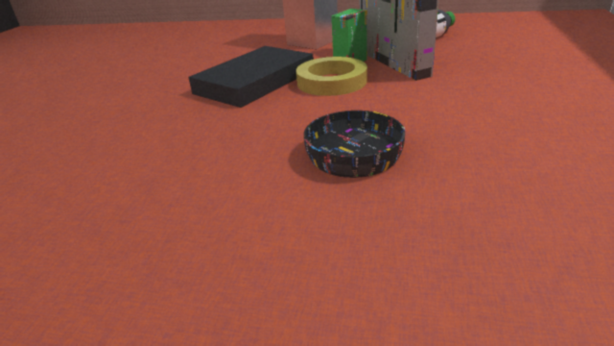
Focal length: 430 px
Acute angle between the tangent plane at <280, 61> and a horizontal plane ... 0 degrees
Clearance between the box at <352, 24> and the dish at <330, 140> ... 0.232 m
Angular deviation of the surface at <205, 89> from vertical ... 0 degrees
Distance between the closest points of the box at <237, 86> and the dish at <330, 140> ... 0.160 m
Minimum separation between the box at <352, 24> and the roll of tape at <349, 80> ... 0.007 m
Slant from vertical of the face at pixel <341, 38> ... 0 degrees
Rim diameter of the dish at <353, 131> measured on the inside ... 0.110 m
